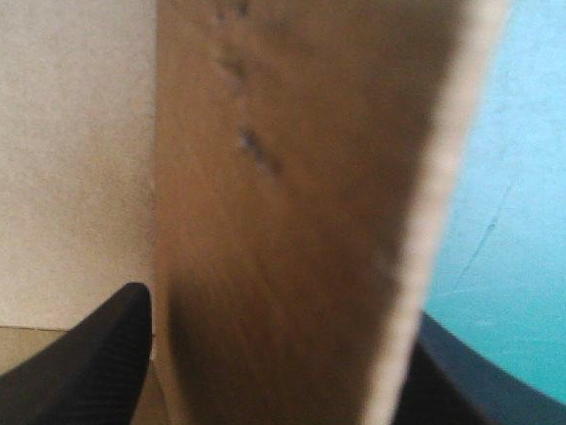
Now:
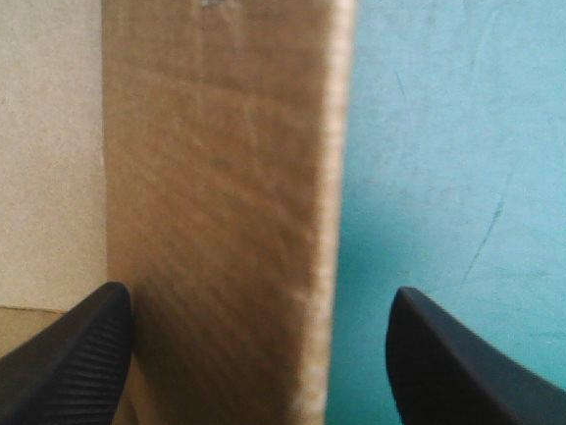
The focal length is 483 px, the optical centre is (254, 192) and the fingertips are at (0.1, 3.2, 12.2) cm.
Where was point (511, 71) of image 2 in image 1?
[521, 77]
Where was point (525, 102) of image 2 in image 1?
[532, 111]
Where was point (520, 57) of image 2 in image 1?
[532, 62]
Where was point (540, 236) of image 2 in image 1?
[533, 249]
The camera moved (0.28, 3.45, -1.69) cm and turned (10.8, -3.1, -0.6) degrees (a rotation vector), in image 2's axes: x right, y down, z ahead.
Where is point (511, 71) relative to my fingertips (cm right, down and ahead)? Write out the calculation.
Match in image 1: (521, 77)
Lens distortion: small
With the camera's turn undone = (521, 77) rotated by (-10.8, 3.1, 0.6) degrees = (549, 171)
Parallax in y = 171 - 71 = 100 px
Pixels from centre = 171 - 192 = -21 px
Depth = (focal length · move down - pixels from centre · move ahead) / parallax = (483 · 3.45 - (-21) · (-1.69)) / 100 = (1666.35 - 35.49) / 100 = 1630.86 / 100 = 16.3 cm
Right of the camera = (x - centre x) · depth / focal length = (511 - 254) · 16.3 / 483 = 8.7 cm
Down from the camera = (y - centre y) · depth / focal length = (71 - 192) · 16.3 / 483 = -4.1 cm
Offset = (right, down, depth) - fingertips = (8.7, -4.1, 16.3) - (0.1, 3.2, 12.2) = (8.6, -7.3, 4.1) cm
Between the fingers? no
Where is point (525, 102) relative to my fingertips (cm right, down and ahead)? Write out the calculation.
Match in image 1: (532, 111)
Lens distortion: small
With the camera's turn undone = (532, 111) rotated by (-10.8, 3.1, 0.6) degrees = (564, 205)
Parallax in y = 205 - 102 = 103 px
Pixels from centre = 205 - 192 = 13 px
Depth = (focal length · move down - pixels from centre · move ahead) / parallax = (483 · 3.45 - 13 · (-1.69)) / 103 = (1666.35 - (-21.97)) / 103 = 1688.32 / 103 = 16.4 cm
Right of the camera = (x - centre x) · depth / focal length = (525 - 254) · 16.4 / 483 = 9.2 cm
Down from the camera = (y - centre y) · depth / focal length = (102 - 192) · 16.4 / 483 = -3.1 cm
Offset = (right, down, depth) - fingertips = (9.2, -3.1, 16.4) - (0.1, 3.2, 12.2) = (9.1, -6.3, 4.2) cm
Between the fingers? no
